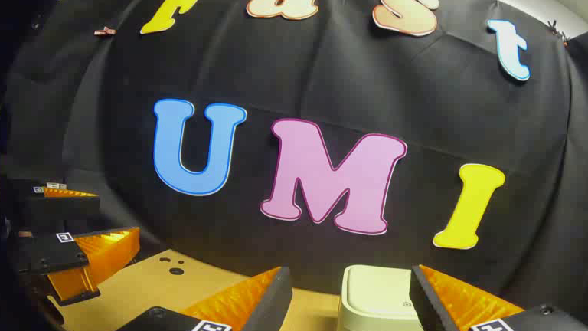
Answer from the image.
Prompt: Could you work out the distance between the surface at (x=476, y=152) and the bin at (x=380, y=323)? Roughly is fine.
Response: 530 mm

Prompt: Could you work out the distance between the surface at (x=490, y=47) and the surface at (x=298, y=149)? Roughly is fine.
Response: 668 mm

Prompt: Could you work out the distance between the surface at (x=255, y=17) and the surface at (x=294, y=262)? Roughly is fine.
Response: 829 mm

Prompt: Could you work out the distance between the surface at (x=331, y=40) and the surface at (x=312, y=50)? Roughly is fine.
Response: 62 mm

